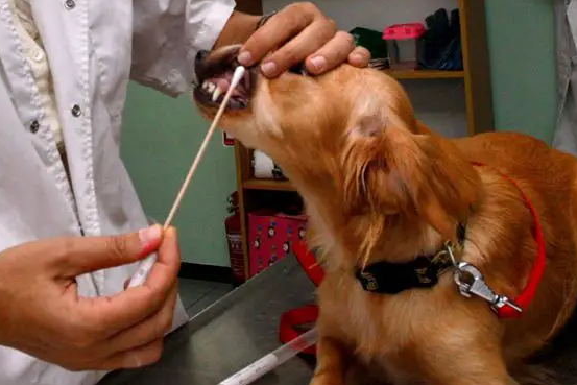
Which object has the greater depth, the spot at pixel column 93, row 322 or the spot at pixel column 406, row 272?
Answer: spot at pixel column 406, row 272
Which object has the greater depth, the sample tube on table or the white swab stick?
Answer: sample tube on table
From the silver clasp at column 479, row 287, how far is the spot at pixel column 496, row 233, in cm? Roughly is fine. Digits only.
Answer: 7
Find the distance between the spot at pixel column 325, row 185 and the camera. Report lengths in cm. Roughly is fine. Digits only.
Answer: 106
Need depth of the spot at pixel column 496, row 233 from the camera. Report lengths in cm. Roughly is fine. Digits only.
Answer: 104
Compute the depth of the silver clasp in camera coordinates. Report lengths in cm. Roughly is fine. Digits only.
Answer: 98
